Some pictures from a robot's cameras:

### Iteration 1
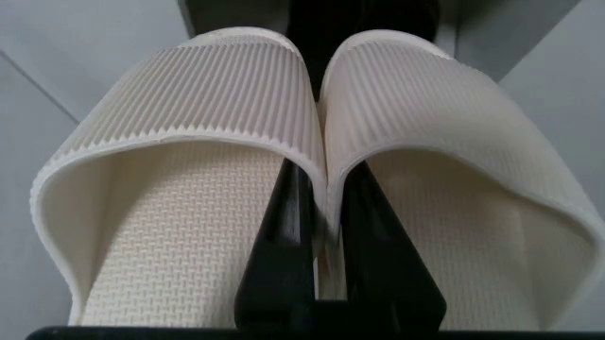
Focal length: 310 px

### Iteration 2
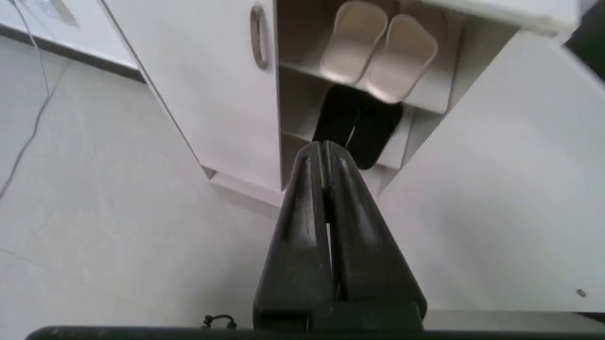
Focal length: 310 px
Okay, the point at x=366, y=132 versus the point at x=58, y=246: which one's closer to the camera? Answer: The point at x=366, y=132
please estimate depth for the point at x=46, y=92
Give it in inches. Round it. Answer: 45 inches
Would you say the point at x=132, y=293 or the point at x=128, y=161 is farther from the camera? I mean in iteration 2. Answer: The point at x=128, y=161
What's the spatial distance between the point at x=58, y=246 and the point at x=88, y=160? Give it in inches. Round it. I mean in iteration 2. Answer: 12 inches
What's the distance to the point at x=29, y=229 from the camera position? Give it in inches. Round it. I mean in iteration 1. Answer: 24 inches
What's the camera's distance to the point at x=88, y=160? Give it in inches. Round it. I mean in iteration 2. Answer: 42 inches
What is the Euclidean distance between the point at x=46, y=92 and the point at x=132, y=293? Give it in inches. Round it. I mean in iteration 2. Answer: 33 inches
